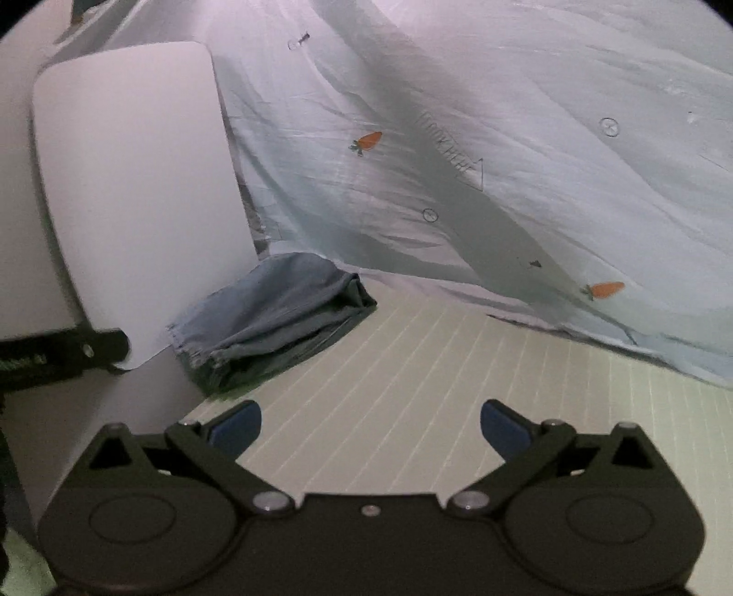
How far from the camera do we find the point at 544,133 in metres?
0.40

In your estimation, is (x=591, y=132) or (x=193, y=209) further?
(x=193, y=209)

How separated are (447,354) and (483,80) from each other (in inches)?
16.52

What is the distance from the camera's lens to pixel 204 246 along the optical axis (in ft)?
1.86

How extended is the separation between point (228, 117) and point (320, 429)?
618 mm

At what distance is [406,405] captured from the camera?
416mm

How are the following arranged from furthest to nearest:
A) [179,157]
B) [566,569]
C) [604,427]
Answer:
1. [179,157]
2. [604,427]
3. [566,569]

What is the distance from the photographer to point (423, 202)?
57.7 cm

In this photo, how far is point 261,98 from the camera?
21.06 inches

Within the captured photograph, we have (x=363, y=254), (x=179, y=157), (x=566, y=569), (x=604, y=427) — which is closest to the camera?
(x=566, y=569)

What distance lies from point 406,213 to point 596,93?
1.305 feet

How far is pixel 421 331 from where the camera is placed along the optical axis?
54.6 centimetres

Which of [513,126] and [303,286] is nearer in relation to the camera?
[513,126]

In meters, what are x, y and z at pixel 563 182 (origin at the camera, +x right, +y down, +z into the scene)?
(0.274, -0.200, 0.419)

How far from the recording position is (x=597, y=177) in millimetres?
391

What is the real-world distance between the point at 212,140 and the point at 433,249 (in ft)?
1.56

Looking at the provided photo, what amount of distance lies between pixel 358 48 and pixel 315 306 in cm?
44.9

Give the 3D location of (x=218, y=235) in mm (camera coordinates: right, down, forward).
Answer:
(-304, -159, 591)

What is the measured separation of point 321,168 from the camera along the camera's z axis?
602 millimetres

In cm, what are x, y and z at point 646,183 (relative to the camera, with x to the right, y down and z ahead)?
(39.5, -19.8, 35.4)

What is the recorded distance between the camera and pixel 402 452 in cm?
35.8

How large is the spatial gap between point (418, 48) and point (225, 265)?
1.715 feet
